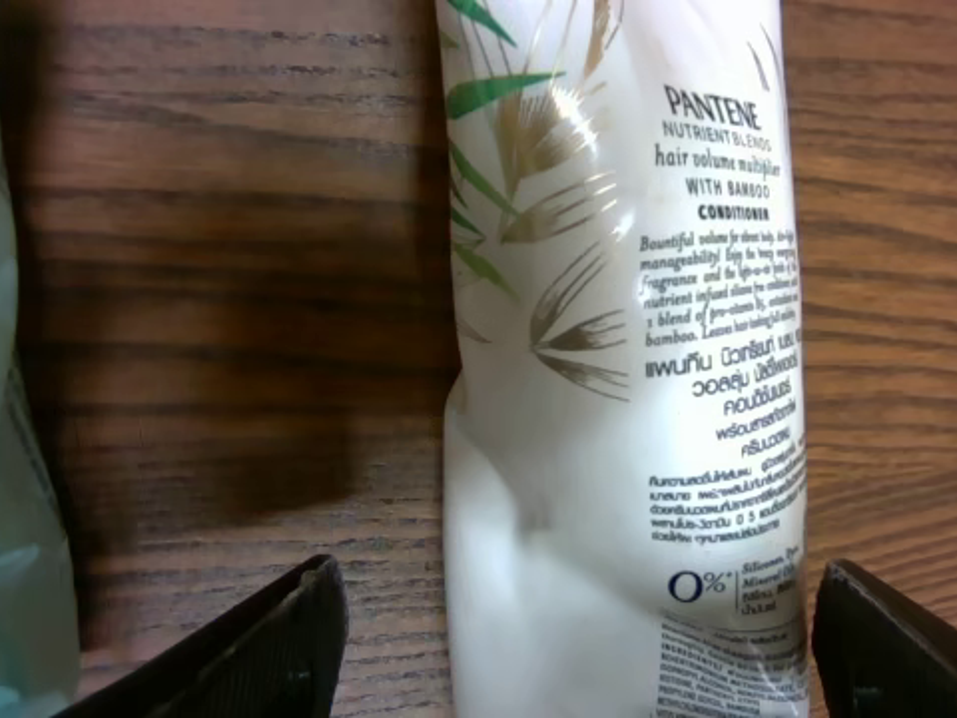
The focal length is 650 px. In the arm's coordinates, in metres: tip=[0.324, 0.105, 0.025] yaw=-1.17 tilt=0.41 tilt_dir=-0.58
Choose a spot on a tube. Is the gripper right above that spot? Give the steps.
Tube: at (627, 421)
Spot straight below the gripper: (576, 593)
Error right in the picture ≈ 0.003 m
Error up in the picture ≈ 0.028 m
Picture right, in the arm's axes = (cos(yaw), sin(yaw)) = (cos(-1.17), sin(-1.17)) = (0.390, -0.921)
Picture up, in the arm's axes = (-sin(yaw), cos(yaw)) = (0.921, 0.390)
Move = error right · picture right + error up · picture up = 0.003 · (0.390, -0.921) + 0.028 · (0.921, 0.390) = (0.027, 0.008) m
Target = tip + move = (0.324, 0.105) + (0.027, 0.008) = (0.351, 0.113) m
Distance to move = √(0.027² + 0.008²) = 0.028 m
Lined up (within 0.02 m)? 0.028 ≥ 0.02, so no
